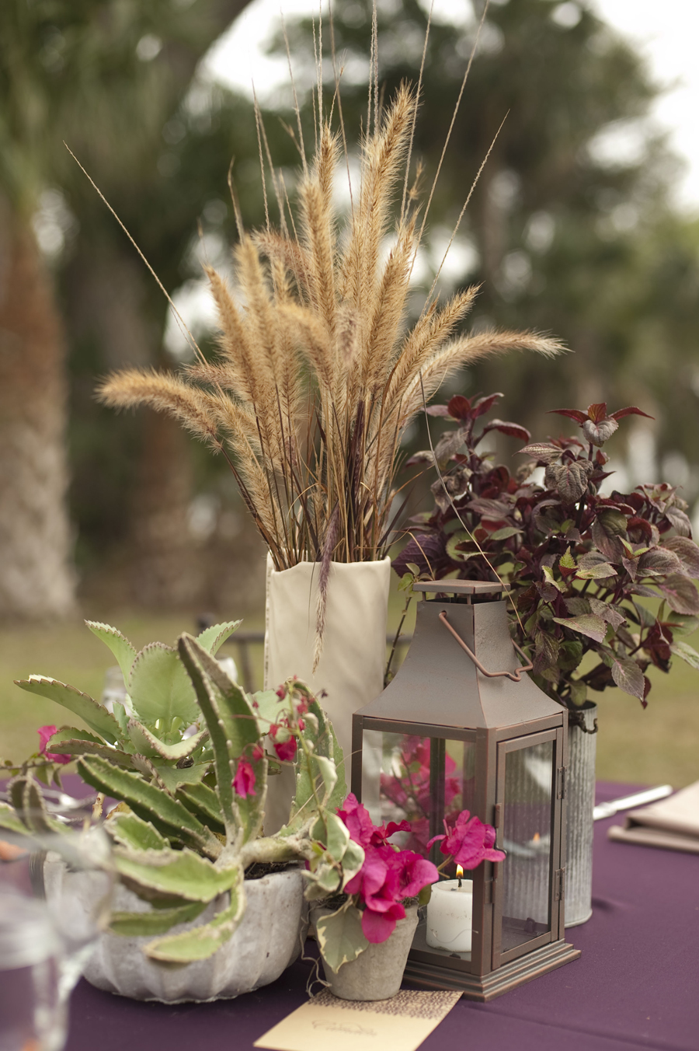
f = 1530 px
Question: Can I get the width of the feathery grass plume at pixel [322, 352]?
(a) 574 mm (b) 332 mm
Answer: (b) 332 mm

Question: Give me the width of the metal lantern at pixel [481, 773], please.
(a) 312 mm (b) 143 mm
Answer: (b) 143 mm

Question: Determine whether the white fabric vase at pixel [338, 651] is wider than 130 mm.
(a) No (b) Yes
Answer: (a) No

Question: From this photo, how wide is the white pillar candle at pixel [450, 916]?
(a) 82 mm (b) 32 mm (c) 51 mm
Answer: (b) 32 mm

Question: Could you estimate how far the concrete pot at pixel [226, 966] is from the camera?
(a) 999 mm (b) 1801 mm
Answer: (a) 999 mm

